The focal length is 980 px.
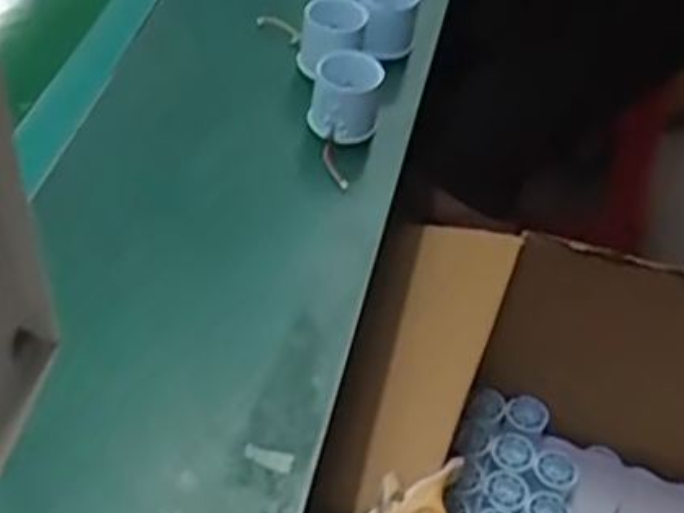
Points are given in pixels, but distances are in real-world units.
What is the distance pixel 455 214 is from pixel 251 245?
0.673m

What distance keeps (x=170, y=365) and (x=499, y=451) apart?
0.841 m

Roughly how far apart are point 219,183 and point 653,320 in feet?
2.747

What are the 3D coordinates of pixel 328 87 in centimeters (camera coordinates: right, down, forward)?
(-1.1, -13.1, 75.7)

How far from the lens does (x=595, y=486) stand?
134.9 cm

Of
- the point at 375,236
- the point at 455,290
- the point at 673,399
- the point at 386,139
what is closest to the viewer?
the point at 375,236

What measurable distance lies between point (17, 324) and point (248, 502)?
0.358m

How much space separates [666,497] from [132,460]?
101.6 cm

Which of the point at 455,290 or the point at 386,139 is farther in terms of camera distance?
the point at 455,290

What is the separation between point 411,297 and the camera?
115.4 cm

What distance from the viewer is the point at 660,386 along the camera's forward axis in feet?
5.278

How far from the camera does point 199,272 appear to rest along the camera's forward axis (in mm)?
663

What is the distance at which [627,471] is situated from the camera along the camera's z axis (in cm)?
138.1

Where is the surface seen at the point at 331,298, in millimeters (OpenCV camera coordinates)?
(-7, 29, 673)

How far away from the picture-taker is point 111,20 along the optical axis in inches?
35.13

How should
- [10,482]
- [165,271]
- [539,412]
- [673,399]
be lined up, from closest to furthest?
[10,482] → [165,271] → [539,412] → [673,399]

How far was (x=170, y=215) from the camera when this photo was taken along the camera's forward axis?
2.253 feet

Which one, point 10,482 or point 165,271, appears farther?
point 165,271

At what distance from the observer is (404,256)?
1.199 meters

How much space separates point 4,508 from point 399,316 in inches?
25.82

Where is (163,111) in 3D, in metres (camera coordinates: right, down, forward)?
(-0.139, -0.113, 0.761)

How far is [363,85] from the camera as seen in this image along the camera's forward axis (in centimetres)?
77.6
